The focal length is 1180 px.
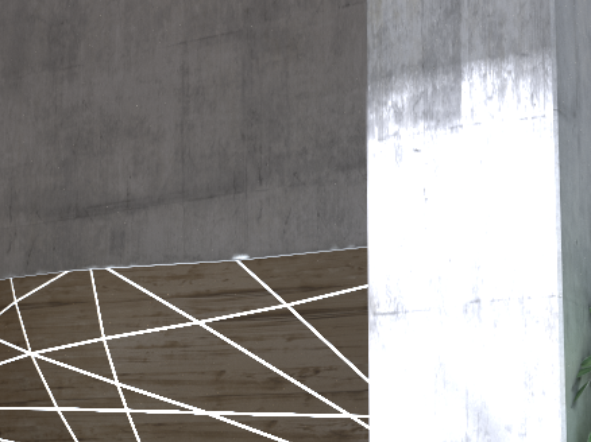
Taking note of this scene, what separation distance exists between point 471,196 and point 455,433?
18.3 inches

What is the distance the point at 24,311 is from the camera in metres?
7.05

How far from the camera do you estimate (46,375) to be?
686 cm

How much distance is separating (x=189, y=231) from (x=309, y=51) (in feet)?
4.04

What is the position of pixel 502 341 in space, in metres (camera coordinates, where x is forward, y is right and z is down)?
(2.24, 0.39, 0.23)

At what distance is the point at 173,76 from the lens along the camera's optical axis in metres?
7.19

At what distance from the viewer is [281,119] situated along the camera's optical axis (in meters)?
6.74

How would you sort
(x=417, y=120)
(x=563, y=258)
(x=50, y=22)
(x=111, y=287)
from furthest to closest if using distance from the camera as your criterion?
(x=50, y=22) > (x=111, y=287) > (x=417, y=120) > (x=563, y=258)

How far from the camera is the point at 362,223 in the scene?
20.8ft

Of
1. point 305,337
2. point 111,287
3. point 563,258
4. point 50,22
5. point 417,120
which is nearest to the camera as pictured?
point 563,258

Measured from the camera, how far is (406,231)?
2385 mm

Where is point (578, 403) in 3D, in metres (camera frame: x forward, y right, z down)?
(2.22, 0.54, 0.35)

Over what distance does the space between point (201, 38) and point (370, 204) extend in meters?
4.86

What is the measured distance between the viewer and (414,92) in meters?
2.44

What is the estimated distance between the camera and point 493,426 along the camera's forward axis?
221 cm

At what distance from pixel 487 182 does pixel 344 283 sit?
4.01 meters

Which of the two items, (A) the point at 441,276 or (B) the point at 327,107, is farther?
(B) the point at 327,107

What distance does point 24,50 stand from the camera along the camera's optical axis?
7865mm

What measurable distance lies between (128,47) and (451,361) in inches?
215

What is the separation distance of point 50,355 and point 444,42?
4904 millimetres

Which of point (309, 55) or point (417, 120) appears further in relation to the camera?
point (309, 55)

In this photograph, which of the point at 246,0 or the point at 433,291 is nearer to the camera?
the point at 433,291

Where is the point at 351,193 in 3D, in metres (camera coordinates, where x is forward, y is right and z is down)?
(6.42, 0.30, -0.14)
